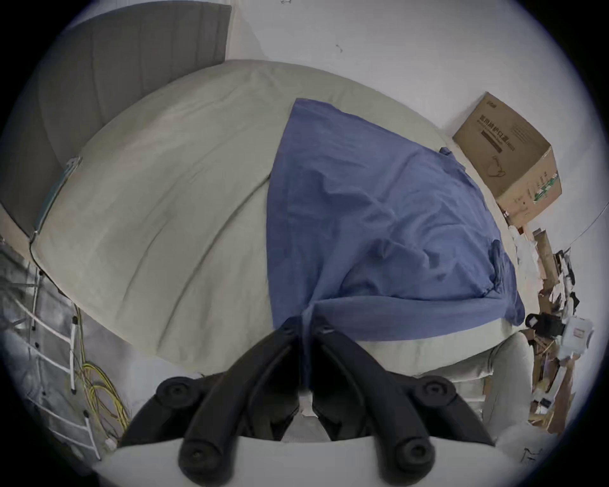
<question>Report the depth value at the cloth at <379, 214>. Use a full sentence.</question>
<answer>In camera coordinates, the cloth at <379, 214> has a depth of 19.3 cm.</answer>
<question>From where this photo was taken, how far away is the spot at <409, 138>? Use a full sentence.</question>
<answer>The distance from the camera to the spot at <409, 138> is 39.3 cm.</answer>
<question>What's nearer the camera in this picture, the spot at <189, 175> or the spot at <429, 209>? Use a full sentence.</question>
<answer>In the comparison between the spot at <189, 175> and the spot at <429, 209>, the closer to the camera is the spot at <189, 175>.</answer>
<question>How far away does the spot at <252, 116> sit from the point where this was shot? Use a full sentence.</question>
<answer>Relative to the camera, the spot at <252, 116> sits at a depth of 25.0 cm.</answer>
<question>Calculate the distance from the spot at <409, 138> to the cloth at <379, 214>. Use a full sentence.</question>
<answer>The distance separating the spot at <409, 138> and the cloth at <379, 214> is roughly 38.9 cm.</answer>
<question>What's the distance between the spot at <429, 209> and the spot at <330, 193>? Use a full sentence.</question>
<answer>As the crow flies, the spot at <429, 209> to the spot at <330, 193> is 16.9 cm.</answer>
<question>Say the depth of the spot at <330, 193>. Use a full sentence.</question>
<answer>The camera's distance to the spot at <330, 193> comes out to 18.9 cm.</answer>
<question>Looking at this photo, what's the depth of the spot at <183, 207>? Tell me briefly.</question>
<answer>The spot at <183, 207> sits 14.9 cm from the camera.</answer>
